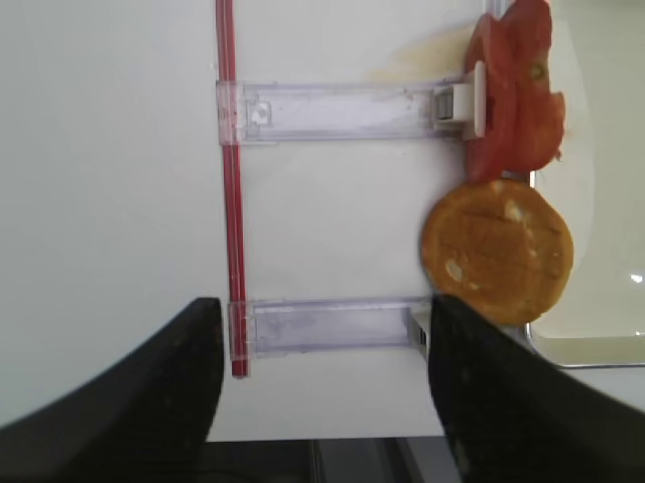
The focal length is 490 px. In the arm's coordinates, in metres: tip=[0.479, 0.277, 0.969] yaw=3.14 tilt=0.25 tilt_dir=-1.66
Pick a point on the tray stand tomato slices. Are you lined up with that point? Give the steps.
Tray stand tomato slices: at (514, 91)
Where the gripper would land: (315, 222)
Gap right in the picture ≈ 0.103 m
Gap up in the picture ≈ 0.076 m
Picture right, in the arm's axes = (cos(yaw), sin(yaw)) = (cos(3.14), sin(3.14)) = (-1.000, 0.002)
Picture up, in the arm's axes = (-sin(yaw), cos(yaw)) = (-0.002, -1.000)
Move = gap right × picture right + gap up × picture up = 0.103 × (-1.000, 0.002) + 0.076 × (-0.002, -1.000) = (-0.103, -0.076) m
Target = tip + move = (0.479, 0.277) + (-0.103, -0.076) = (0.376, 0.201) m
Distance to move = √((-0.103)² + (-0.076)²) = 0.128 m
Lined up (within 0.02 m)? 0.128 ≥ 0.02, so no
